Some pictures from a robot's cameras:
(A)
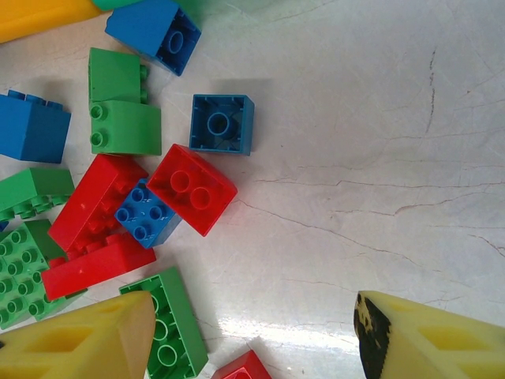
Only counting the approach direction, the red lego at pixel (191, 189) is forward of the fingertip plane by ninety-five millimetres.
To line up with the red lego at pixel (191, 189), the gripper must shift left.
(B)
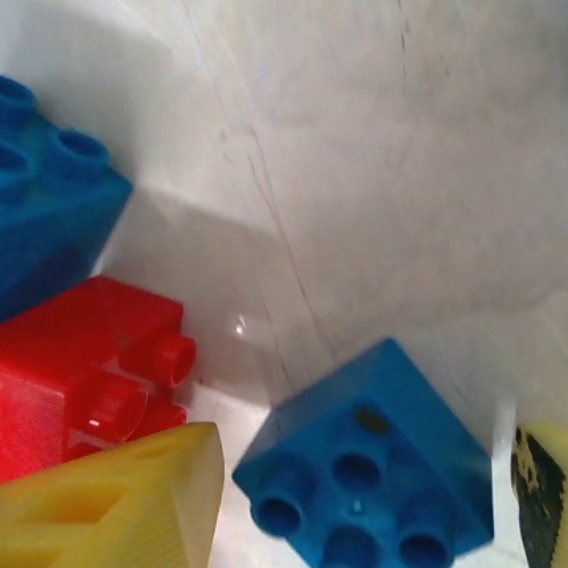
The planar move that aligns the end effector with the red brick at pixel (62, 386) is forty-four millimetres to the left and twenty-three millimetres up.
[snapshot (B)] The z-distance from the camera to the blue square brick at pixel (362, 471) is eighty-one millimetres.
